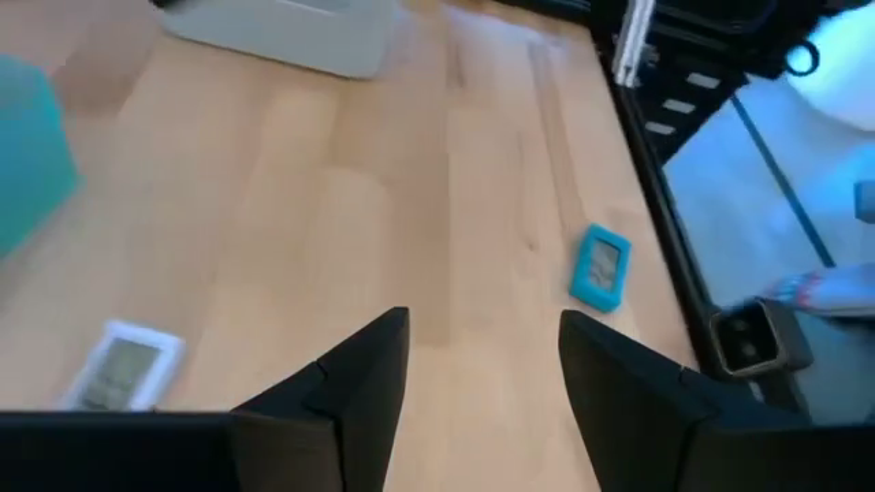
**If we only count the gripper's forward direction, how far is the mint-green plug block from the fingertips in millimeters?**
139 millimetres.

**Is the mint-green plug block left or right of the gripper, and by how much in millimeters?**
Left: 228 millimetres.

**How far above or below the gripper's pointing line does the mint-green plug block sit in the in-hand camera in millimeters?**
Up: 15 millimetres.

